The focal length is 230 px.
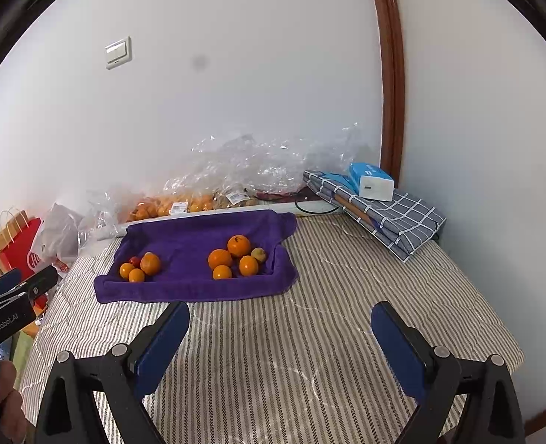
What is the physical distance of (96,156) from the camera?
1.805 ft

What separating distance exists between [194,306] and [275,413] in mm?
206

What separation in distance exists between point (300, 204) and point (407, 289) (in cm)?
30.5

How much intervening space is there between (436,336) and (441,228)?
1.177ft

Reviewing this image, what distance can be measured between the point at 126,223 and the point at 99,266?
134 millimetres

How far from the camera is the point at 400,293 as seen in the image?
1.045 ft

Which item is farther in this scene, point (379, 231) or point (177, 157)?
point (177, 157)

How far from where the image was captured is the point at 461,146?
0.37 m

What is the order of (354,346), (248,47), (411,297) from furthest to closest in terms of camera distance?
(248,47) → (411,297) → (354,346)

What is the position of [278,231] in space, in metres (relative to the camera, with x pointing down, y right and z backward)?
(0.017, 0.010, -0.436)

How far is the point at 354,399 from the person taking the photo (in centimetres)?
18.8

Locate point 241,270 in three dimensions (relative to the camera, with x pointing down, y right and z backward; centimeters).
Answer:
(7.7, -5.1, -36.3)

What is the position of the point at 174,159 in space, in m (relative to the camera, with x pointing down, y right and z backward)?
(-0.187, -0.288, -0.608)

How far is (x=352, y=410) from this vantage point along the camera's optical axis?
0.579 ft

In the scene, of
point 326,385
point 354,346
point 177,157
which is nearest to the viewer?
point 326,385

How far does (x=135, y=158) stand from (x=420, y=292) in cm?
78.4

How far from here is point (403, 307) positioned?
291 millimetres

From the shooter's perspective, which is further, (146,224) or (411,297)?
(146,224)

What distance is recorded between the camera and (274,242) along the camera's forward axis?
1.329ft

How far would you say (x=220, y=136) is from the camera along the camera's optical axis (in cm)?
60.3

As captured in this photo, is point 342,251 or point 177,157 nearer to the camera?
point 342,251

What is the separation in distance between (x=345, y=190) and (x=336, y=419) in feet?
1.38

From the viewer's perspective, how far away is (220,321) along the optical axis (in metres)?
0.30
